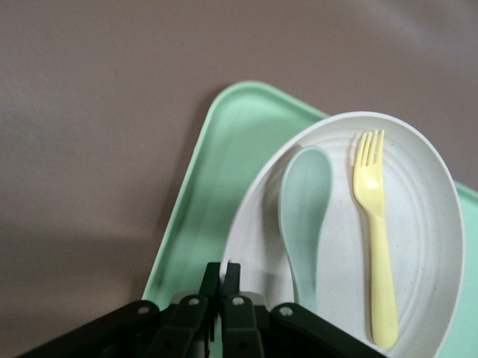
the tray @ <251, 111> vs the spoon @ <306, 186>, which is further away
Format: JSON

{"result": "tray"}

